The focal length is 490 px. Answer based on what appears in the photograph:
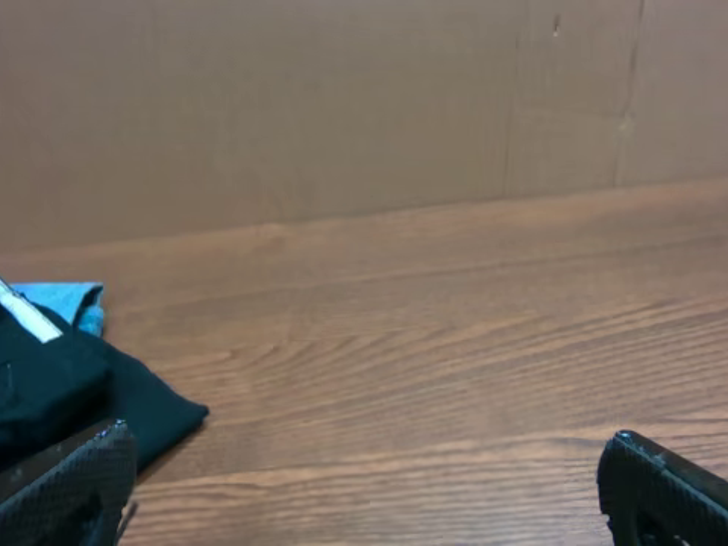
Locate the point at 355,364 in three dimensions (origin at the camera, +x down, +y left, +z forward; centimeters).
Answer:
(6.9, 0.6, 37.4)

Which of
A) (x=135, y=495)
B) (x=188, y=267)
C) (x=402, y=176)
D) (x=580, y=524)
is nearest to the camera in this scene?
(x=580, y=524)

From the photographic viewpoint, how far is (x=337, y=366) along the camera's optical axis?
1.226 feet

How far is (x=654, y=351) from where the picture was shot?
357 millimetres

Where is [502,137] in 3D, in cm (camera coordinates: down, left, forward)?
(-16.4, -16.8, 59.2)

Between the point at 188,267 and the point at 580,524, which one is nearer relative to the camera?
the point at 580,524

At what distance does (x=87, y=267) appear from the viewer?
21.97 inches

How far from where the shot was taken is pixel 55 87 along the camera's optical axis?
1.715 ft

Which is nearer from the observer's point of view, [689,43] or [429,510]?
[429,510]

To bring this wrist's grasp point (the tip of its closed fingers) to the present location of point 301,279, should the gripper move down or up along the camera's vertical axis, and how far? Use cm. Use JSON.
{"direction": "up", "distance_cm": 2.7}

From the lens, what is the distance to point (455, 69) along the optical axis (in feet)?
1.807

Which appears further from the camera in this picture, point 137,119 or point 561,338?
point 137,119

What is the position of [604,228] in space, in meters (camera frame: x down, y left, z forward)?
(-0.049, -0.264, 0.534)

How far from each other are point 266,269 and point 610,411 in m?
0.345

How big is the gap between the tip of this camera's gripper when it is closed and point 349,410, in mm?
245

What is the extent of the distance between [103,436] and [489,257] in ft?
1.481

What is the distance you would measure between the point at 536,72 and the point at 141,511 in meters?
0.563

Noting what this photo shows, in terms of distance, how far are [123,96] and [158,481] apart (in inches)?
16.45

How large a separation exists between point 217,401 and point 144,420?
54mm

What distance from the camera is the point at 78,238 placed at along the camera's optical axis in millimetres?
607

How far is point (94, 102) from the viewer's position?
53.3 cm

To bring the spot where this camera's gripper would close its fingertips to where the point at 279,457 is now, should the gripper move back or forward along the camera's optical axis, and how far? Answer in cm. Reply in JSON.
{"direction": "forward", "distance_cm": 20.9}

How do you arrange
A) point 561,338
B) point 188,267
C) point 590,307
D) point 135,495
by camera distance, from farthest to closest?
point 188,267
point 590,307
point 561,338
point 135,495

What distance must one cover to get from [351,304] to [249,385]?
12.4 centimetres

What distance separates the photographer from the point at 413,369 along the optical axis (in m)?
0.363

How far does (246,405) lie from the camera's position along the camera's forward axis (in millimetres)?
345

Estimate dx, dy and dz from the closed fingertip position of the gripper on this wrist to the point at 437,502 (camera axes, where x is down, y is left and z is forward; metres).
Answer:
(0.091, -0.040, 0.172)
